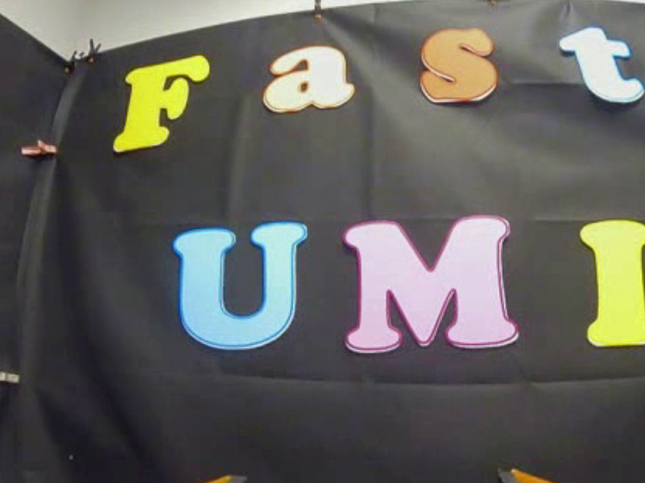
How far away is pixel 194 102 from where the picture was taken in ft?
4.43

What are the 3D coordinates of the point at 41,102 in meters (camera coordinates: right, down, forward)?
(-0.938, -0.531, 1.442)

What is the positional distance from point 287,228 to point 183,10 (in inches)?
45.62

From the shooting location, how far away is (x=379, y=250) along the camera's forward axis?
1063 mm

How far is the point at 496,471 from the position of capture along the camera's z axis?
2.801 feet

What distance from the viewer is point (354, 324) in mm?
1025

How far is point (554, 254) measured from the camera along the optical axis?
37.90 inches

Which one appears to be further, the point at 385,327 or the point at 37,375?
the point at 37,375

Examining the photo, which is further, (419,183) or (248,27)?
(248,27)

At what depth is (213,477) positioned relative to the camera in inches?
39.77

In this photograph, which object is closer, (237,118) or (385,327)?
(385,327)

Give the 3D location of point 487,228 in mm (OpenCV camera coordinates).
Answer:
(341, -34, 1016)

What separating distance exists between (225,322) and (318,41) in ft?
2.94

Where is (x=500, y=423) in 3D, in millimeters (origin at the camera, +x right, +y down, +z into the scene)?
(338, 405, 882)

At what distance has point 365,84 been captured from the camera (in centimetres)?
122.6

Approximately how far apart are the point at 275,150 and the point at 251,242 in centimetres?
26.9

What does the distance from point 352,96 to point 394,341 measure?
690 mm

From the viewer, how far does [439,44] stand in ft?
4.00

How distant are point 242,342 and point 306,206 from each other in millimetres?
375

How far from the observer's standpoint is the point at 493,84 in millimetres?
1143

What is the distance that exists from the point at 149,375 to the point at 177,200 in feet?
1.62
